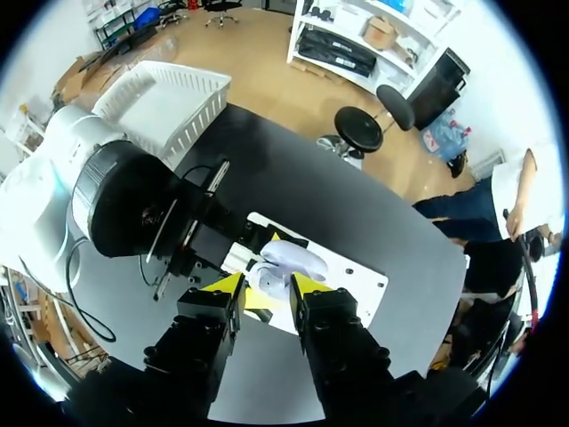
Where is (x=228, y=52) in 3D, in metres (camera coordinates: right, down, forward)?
(-0.499, -1.677, 1.489)

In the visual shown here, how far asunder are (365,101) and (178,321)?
6.602 ft

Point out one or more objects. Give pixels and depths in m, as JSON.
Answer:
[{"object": "case", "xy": [289, 260], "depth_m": 0.118}, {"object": "board", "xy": [364, 286], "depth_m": 0.298}, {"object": "box", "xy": [170, 107], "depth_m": 0.362}]

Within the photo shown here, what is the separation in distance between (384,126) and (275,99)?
1.026 meters

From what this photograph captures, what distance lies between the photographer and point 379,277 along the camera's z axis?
0.305 m

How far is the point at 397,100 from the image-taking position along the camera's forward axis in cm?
75.7

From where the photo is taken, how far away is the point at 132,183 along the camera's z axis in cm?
8.0

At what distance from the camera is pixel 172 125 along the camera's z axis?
0.351 metres

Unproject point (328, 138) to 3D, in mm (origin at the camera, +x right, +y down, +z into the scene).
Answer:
(397, -503, 1272)

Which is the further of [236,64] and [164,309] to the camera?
[236,64]

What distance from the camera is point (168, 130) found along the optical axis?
0.347 m

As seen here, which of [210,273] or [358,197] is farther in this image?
[358,197]

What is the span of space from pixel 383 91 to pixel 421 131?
1.151 meters

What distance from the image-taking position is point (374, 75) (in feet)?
4.157

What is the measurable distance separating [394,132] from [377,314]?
1.731 meters

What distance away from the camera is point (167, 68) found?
324 millimetres

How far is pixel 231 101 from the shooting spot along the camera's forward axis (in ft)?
4.280

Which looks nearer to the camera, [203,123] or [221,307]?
[221,307]
